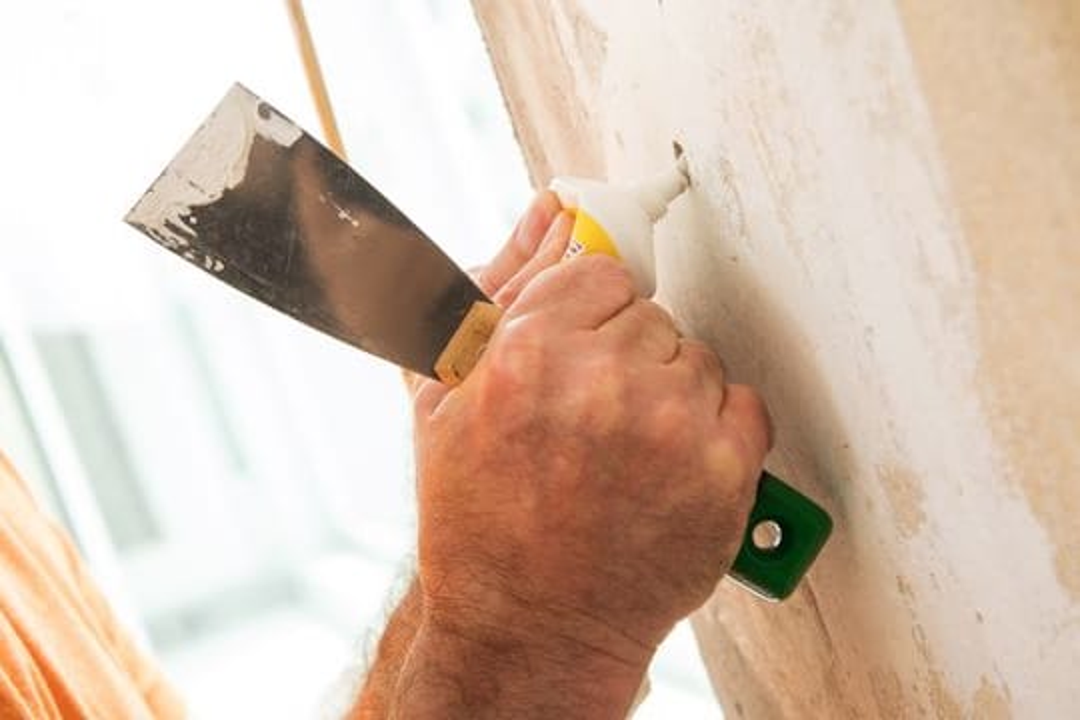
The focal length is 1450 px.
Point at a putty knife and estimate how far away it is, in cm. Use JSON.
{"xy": [373, 277], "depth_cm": 41.1}
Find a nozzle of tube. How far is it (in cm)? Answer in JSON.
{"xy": [623, 217], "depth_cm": 41.4}
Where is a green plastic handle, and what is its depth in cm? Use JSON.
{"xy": [779, 539], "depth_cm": 40.3}
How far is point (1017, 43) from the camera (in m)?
0.29
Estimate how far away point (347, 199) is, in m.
0.41
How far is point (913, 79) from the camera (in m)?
0.31
